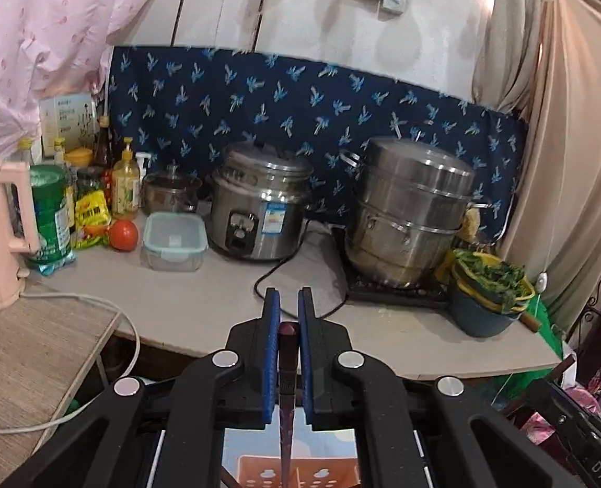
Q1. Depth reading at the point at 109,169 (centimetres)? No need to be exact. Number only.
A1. 78

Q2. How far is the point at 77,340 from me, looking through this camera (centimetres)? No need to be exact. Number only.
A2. 40

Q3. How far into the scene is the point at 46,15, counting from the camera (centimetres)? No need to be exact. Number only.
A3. 43

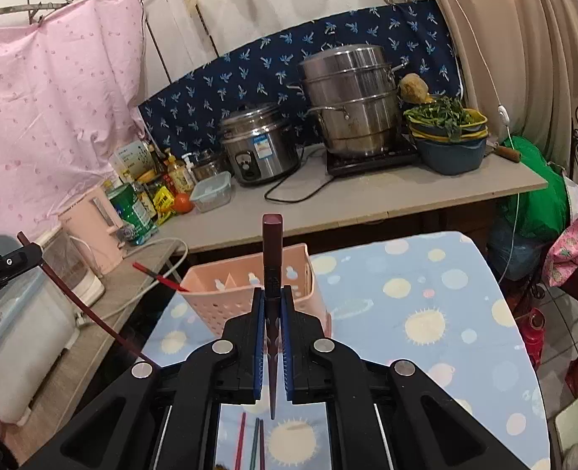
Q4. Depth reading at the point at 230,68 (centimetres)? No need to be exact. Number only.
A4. 90

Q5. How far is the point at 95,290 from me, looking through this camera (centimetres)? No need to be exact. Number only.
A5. 54

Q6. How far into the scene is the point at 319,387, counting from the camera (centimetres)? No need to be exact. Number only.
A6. 6

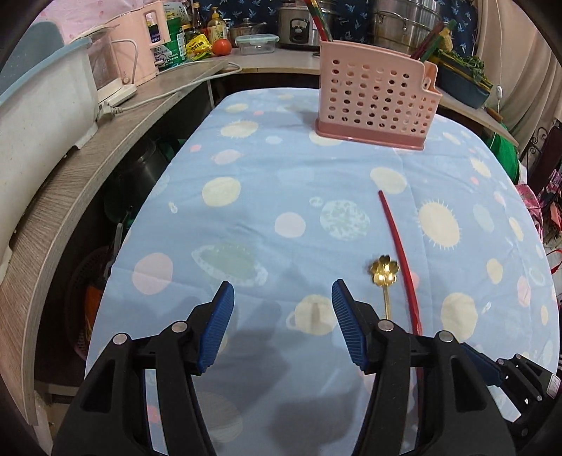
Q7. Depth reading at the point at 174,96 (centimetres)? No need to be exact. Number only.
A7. 28

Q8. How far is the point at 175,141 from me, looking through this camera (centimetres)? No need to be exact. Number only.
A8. 51

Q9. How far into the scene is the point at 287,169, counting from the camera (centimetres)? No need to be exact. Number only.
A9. 25

